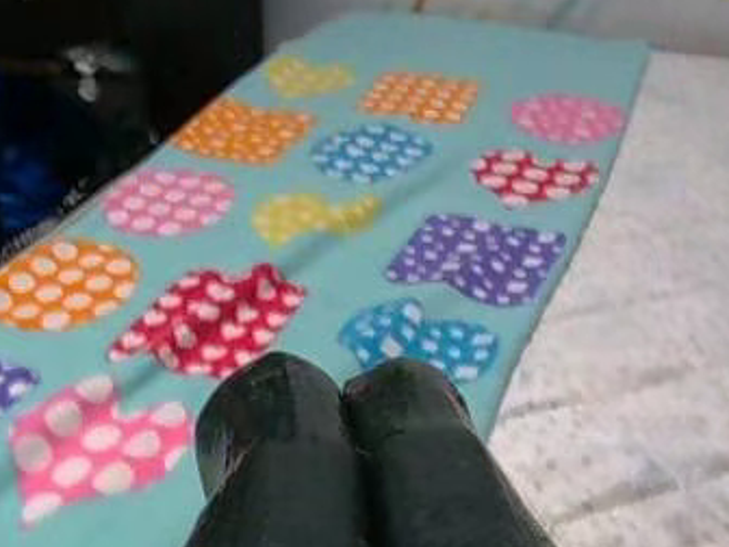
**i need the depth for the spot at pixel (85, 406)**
Roughly 59.6 cm from the viewpoint.

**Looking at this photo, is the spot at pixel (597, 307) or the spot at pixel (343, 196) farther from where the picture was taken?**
My answer is the spot at pixel (343, 196).

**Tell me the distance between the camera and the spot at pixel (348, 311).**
It's 70.6 cm away.

